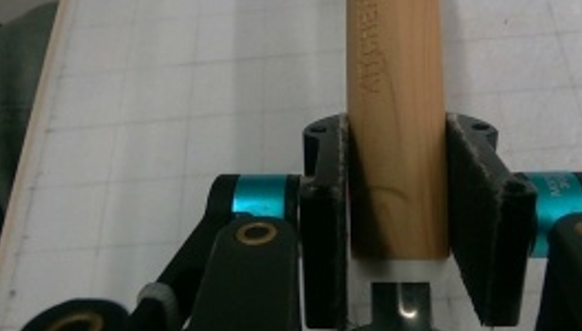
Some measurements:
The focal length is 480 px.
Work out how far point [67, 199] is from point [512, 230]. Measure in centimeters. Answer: Approximately 13.0 centimeters.
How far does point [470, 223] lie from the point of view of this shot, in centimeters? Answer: Approximately 7.9 centimeters.
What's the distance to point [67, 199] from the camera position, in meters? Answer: Approximately 0.152 meters.
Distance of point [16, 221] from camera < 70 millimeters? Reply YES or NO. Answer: NO.
